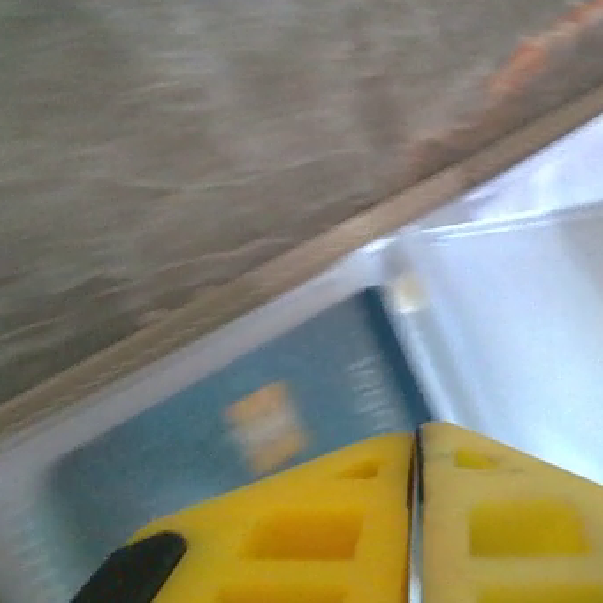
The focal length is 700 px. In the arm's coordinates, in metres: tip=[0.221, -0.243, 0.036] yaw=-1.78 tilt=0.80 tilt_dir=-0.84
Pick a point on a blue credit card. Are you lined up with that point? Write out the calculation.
Blue credit card: pixel (331, 384)
Spot straight below the gripper: (340, 438)
Error right in the picture ≈ -0.002 m
Error up in the picture ≈ 0.008 m
Picture right, in the arm's axes = (cos(yaw), sin(yaw)) = (cos(-1.78), sin(-1.78)) = (-0.208, -0.978)
Picture up, in the arm's axes = (-sin(yaw), cos(yaw)) = (0.978, -0.208)
Move = error right · picture right + error up · picture up = -0.002 · (-0.208, -0.978) + 0.008 · (0.978, -0.208) = (0.008, 0.000) m
Target = tip + move = (0.221, -0.243) + (0.008, 0.000) = (0.229, -0.243) m
Length of the move = √(0.008² + 0.000²) = 0.008 m
Lined up (within 0.02 m)? 0.008 < 0.02, so yes
